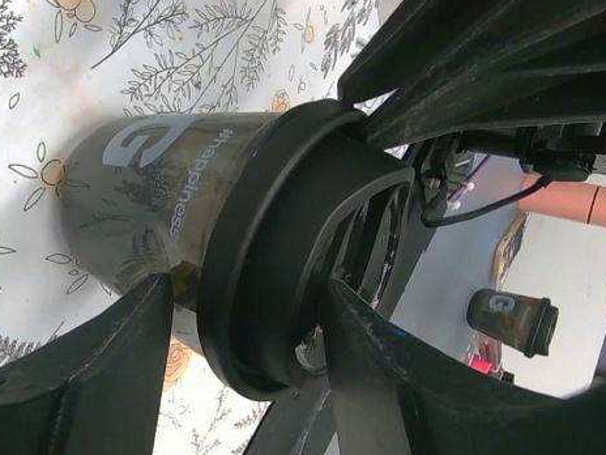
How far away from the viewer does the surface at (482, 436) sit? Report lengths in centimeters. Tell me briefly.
In this image, the depth of the surface at (482, 436) is roughly 4.8 cm.
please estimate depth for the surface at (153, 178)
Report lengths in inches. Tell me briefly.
Measured from the camera, the surface at (153, 178) is 5.6 in away.
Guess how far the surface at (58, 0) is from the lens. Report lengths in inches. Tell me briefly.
The surface at (58, 0) sits 6.4 in from the camera.
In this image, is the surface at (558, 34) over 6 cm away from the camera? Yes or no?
yes
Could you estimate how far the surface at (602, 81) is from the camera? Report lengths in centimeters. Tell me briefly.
The z-distance from the camera to the surface at (602, 81) is 15.2 cm.
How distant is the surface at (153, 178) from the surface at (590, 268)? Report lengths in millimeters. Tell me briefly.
Going straight from the surface at (590, 268) to the surface at (153, 178) covers 2626 mm.
